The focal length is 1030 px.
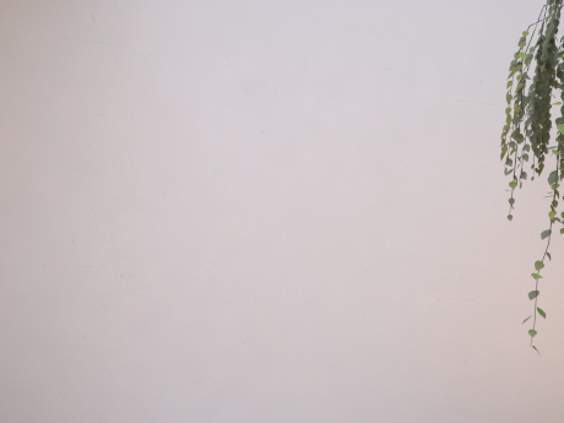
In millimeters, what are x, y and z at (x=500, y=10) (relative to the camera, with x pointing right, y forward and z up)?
(928, 4703, 908)

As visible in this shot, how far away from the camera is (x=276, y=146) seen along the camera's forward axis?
182 inches

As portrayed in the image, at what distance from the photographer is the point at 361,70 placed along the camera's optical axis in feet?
15.3

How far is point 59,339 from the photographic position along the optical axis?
4.52 meters

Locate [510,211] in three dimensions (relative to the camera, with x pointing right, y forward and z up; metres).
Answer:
(0.99, 4.65, 0.02)

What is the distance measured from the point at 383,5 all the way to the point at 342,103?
456 mm

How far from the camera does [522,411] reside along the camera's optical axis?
4.60m

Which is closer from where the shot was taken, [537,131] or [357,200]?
[537,131]

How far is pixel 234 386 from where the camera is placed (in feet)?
14.9

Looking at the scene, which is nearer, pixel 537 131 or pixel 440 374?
pixel 537 131

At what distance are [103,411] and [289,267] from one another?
0.92m

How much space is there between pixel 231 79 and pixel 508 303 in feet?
4.92

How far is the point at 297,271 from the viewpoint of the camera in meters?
4.59

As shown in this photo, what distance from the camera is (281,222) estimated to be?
15.1 feet

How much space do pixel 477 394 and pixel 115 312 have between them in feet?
5.02

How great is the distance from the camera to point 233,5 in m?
4.64

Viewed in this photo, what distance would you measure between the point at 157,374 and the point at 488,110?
1779mm

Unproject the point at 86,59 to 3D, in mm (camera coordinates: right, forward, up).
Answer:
(-726, 4596, 572)

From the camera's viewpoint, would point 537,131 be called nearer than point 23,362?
Yes

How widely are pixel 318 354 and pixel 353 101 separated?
43.0 inches

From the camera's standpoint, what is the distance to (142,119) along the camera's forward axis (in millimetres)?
4593
